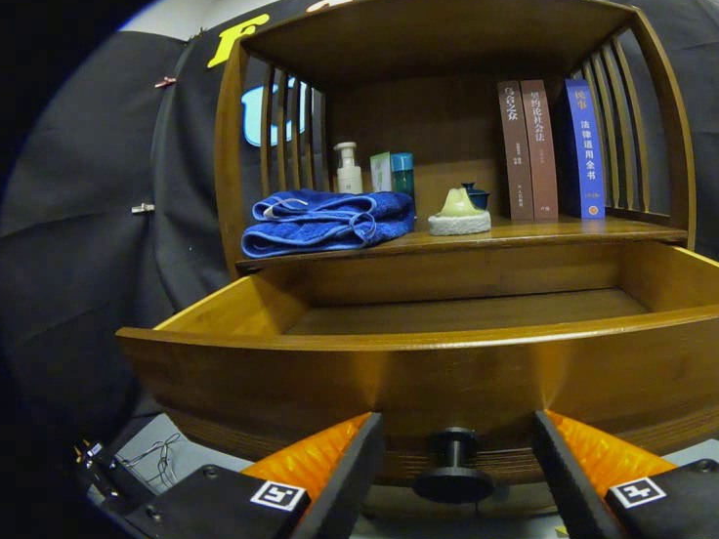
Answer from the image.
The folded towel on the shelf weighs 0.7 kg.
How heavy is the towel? 0.7 kg
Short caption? Gripper facing an open wooden drawer
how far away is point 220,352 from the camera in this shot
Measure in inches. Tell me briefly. From the lens, point 220,352 is about 6.1 inches away.
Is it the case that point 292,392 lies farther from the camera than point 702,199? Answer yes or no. No
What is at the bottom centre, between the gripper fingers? It is a dark round drawer knob.
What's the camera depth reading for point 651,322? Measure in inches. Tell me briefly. In camera coordinates, point 651,322 has a depth of 3.5 inches.
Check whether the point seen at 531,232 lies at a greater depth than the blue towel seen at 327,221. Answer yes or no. No
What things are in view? A wooden shelf with an open drawer, books, a folded towel, bottles, a small pale ornament and two gripper fingers are in view.
